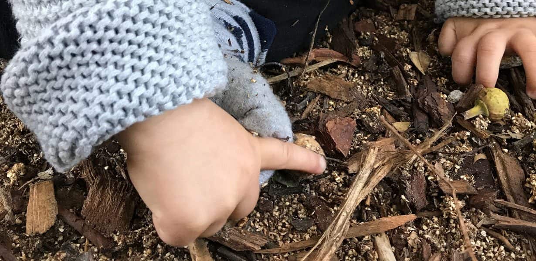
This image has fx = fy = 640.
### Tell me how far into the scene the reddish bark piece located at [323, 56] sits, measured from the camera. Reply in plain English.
From the lens, the reddish bark piece located at [323, 56] is about 43.0 cm away.

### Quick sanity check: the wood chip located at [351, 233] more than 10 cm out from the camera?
Yes

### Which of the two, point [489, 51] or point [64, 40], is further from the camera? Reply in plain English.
Measured from the camera, the farther of point [489, 51] and point [64, 40] is point [489, 51].

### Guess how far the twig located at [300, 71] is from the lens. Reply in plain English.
The range from the camera to the twig located at [300, 71] is 42.3 cm.

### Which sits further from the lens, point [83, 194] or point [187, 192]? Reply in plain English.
Looking at point [187, 192] and point [83, 194], the one further back is point [83, 194].

